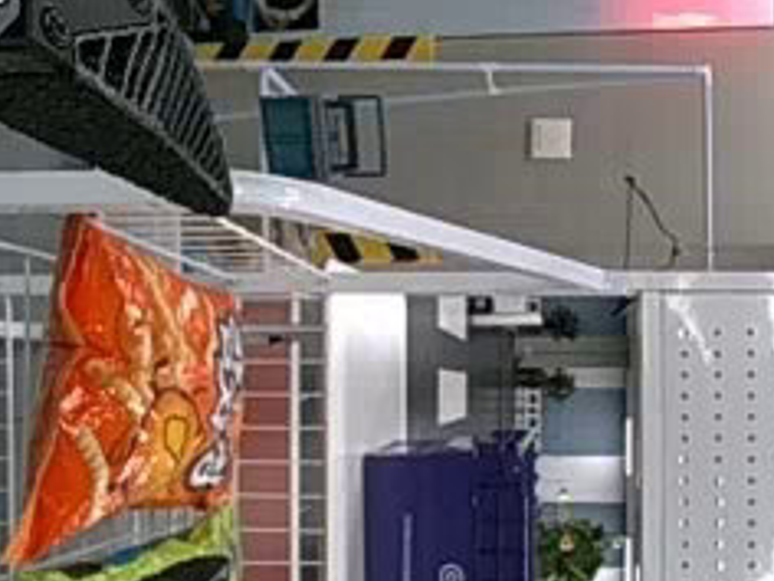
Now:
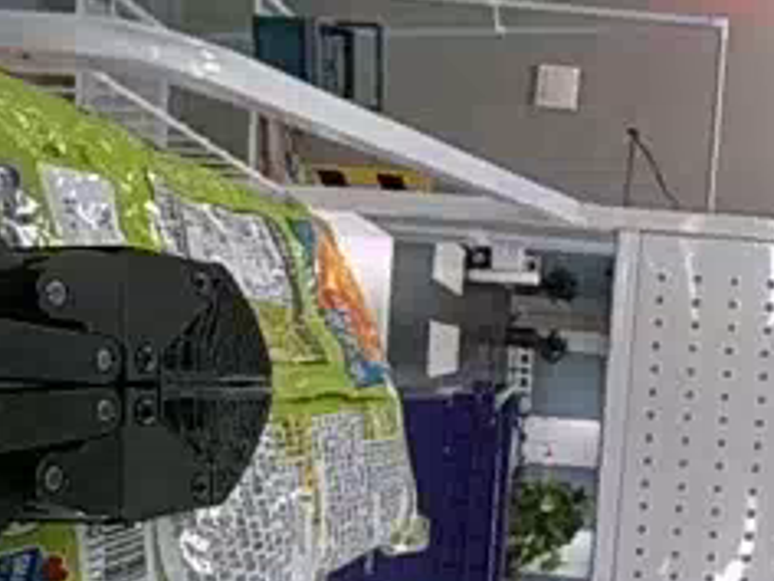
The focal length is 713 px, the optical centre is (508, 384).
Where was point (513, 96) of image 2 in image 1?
[510, 150]
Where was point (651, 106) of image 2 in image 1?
[642, 152]
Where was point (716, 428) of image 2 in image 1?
[745, 467]
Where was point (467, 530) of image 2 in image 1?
[499, 578]
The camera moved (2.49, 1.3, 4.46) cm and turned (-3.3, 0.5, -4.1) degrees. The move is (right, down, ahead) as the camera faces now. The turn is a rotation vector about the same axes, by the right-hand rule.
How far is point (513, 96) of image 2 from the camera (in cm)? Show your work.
Match in image 1: (510, 150)
Lens distortion: small
With the camera's turn undone = (510, 150) rotated by (3.3, -0.5, 4.1) degrees = (522, 104)
Disparity in x = 522 − 513 = 9 px, too small to triangulate
Depth ≈ 211.8 cm
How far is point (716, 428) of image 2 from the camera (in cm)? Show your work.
Match in image 1: (745, 467)
Lens distortion: small
With the camera's turn undone = (745, 467) rotated by (3.3, -0.5, 4.1) degrees = (732, 442)
Disparity in x = 732 − 716 = 16 px
Pixels from centre = 732 − 508 = 224 px
Depth = (focal length × move right − pixels from centre × move ahead) / disparity = (713 × 2.49 − 224 × 4.46) / 16 = (1775.37 − 999.04) / 16 = 776.33 / 16 = 48.5 cm
